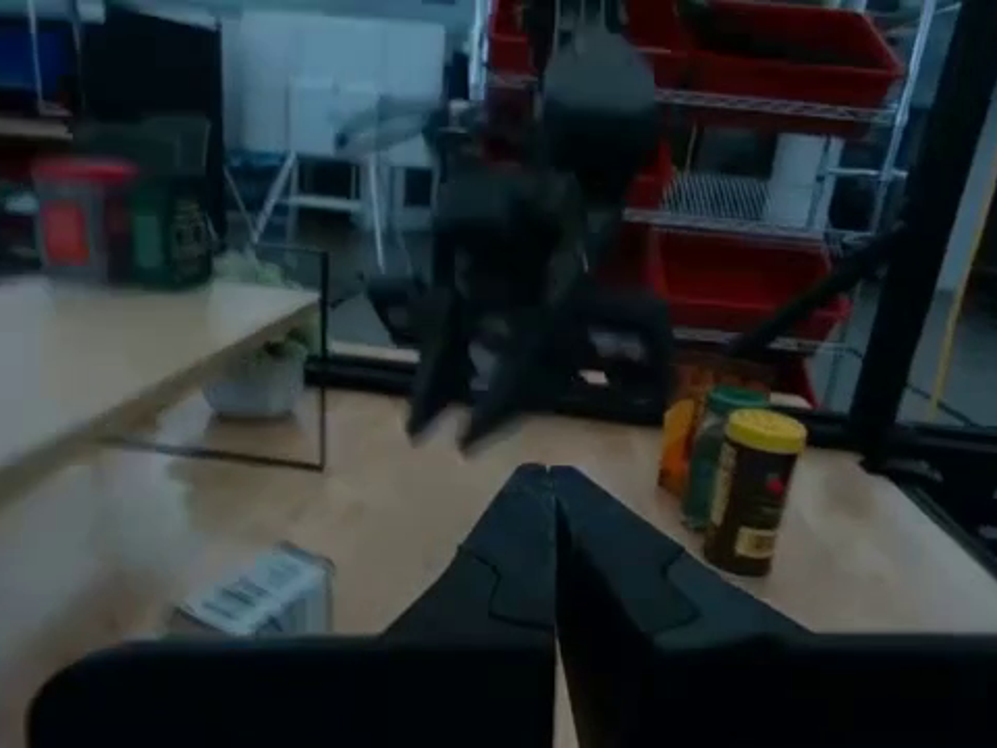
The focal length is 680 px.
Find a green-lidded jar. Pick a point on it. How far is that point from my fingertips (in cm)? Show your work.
Where the fingertips would meet: pixel (554, 498), depth ≈ 11.0 cm
Green-lidded jar: pixel (730, 397), depth ≈ 48.9 cm
Ahead = object depth − fingertip depth = 48.9 − 11.0 = 37.9 cm
Right of the fingertips ≈ 16.3 cm
Down from the fingertips ≈ -0.6 cm
Total distance = √(ahead² + right² + down²) = √(37.9² + 16.3² + (-0.6)²) = 41.3 cm
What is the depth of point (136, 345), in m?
0.347
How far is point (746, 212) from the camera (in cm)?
204.5
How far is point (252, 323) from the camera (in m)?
0.412
